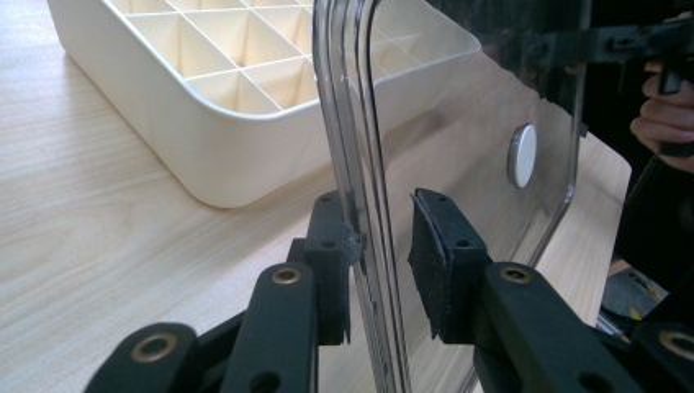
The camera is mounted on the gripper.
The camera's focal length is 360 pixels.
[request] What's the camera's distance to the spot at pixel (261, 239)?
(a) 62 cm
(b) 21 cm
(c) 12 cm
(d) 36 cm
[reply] (b)
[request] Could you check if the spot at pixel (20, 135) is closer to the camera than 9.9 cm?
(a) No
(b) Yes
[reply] (a)
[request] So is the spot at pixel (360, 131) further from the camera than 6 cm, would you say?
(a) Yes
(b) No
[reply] (a)
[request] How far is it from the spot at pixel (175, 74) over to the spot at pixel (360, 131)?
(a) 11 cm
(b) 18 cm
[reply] (a)
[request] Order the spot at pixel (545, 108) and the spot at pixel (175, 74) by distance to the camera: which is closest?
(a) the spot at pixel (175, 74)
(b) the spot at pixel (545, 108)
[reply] (a)
